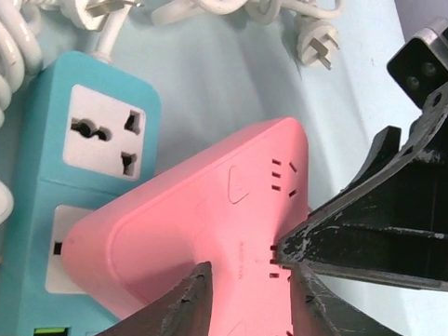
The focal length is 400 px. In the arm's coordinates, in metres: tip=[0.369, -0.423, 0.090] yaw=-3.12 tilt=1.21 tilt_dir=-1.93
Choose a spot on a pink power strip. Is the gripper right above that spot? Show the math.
Pink power strip: pixel (212, 211)
Where the gripper would land: (138, 281)
Error right in the picture ~ -0.004 m
Error up in the picture ~ 0.025 m
Picture right, in the arm's axes = (cos(yaw), sin(yaw)) = (cos(-3.12), sin(-3.12)) = (-1.000, -0.022)
Picture up, in the arm's axes = (-sin(yaw), cos(yaw)) = (0.022, -1.000)
Move = error right * picture right + error up * picture up = -0.004 * (-1.000, -0.022) + 0.025 * (0.022, -1.000) = (0.005, -0.025) m
Goal = tip + move = (0.369, -0.423) + (0.005, -0.025) = (0.374, -0.448) m
Length of the move = sqrt(0.005**2 + (-0.025)**2) = 0.025 m
Lined up (within 0.02 m)? 0.025 >= 0.02, so no
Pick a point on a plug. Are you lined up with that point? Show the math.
Plug: pixel (319, 34)
Where the gripper would land: (138, 281)
Error right in the picture ~ 0.128 m
Error up in the picture ~ 0.190 m
Picture right, in the arm's axes = (cos(yaw), sin(yaw)) = (cos(-3.12), sin(-3.12)) = (-1.000, -0.022)
Picture up, in the arm's axes = (-sin(yaw), cos(yaw)) = (0.022, -1.000)
Move = error right * picture right + error up * picture up = 0.128 * (-1.000, -0.022) + 0.190 * (0.022, -1.000) = (-0.124, -0.193) m
Goal = tip + move = (0.369, -0.423) + (-0.124, -0.193) = (0.245, -0.616) m
Length of the move = sqrt((-0.124)**2 + (-0.193)**2) = 0.229 m
Lined up (within 0.02 m)? 0.229 >= 0.02, so no
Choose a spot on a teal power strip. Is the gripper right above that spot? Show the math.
Teal power strip: pixel (85, 160)
Where the gripper would land: (138, 281)
Error right in the picture ~ -0.045 m
Error up in the picture ~ 0.045 m
Picture right, in the arm's axes = (cos(yaw), sin(yaw)) = (cos(-3.12), sin(-3.12)) = (-1.000, -0.022)
Picture up, in the arm's axes = (-sin(yaw), cos(yaw)) = (0.022, -1.000)
Move = error right * picture right + error up * picture up = -0.045 * (-1.000, -0.022) + 0.045 * (0.022, -1.000) = (0.046, -0.044) m
Goal = tip + move = (0.369, -0.423) + (0.046, -0.044) = (0.415, -0.467) m
Length of the move = sqrt(0.046**2 + (-0.044)**2) = 0.064 m
Lined up (within 0.02 m)? 0.064 >= 0.02, so no
